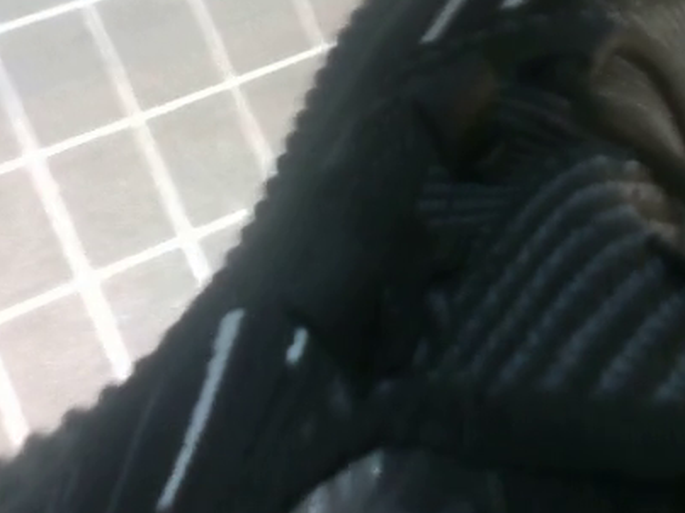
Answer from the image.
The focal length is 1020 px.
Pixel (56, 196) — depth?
It's about 14.3 in away.

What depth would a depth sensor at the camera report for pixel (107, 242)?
That's 14.4 in.

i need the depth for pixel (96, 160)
About 14.5 in from the camera.

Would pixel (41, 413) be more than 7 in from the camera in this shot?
Yes.

